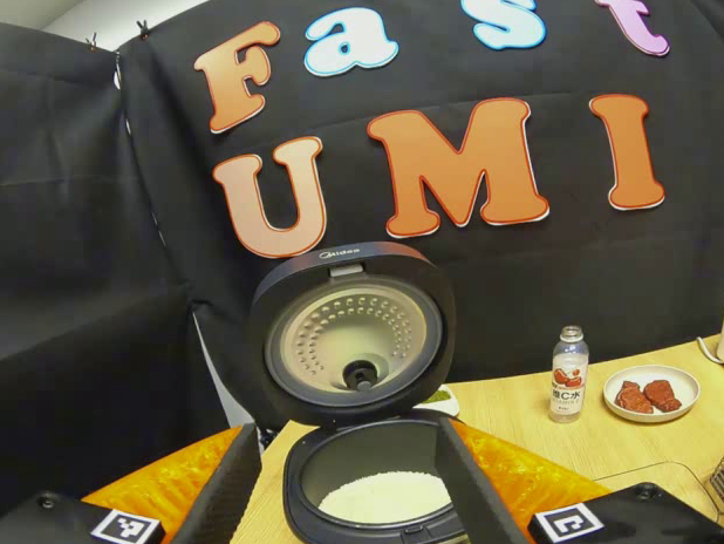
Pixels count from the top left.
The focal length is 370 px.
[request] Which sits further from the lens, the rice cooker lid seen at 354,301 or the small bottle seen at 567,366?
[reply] That would be the small bottle.
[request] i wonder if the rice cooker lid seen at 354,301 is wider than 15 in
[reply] No.
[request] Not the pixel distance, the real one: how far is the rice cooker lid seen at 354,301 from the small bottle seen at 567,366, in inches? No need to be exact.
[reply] About 17 in apart.
